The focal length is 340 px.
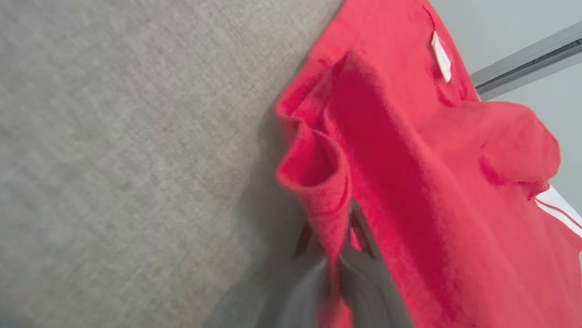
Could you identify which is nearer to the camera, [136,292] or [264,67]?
[136,292]

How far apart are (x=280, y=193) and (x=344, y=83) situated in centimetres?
4.8

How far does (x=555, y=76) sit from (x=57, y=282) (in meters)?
0.770

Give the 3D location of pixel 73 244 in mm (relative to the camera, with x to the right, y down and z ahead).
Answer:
(-45, 17, 75)

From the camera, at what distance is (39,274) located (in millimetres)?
70

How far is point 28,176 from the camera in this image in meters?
0.074

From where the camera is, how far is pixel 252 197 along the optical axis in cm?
10.2

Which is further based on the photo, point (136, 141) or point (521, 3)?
point (521, 3)

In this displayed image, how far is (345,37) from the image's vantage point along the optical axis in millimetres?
151

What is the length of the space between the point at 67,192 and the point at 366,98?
0.295 feet

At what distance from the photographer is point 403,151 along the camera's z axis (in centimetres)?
11.5

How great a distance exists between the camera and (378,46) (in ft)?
0.560

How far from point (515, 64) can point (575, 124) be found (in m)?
0.185

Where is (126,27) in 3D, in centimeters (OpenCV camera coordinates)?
(-4.2, -3.5, 9.5)

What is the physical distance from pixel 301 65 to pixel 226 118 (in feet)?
0.143

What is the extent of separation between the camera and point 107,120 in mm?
85

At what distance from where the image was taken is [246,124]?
0.108m

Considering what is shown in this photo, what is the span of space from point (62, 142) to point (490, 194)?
0.217 m

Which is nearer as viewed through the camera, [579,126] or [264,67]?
[264,67]

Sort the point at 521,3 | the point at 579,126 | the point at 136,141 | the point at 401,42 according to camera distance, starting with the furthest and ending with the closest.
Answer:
1. the point at 579,126
2. the point at 521,3
3. the point at 401,42
4. the point at 136,141

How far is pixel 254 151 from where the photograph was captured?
0.107 metres

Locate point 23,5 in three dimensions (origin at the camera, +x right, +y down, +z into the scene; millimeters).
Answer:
(-58, -35, 82)

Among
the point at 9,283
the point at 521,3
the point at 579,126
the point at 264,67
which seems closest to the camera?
the point at 9,283
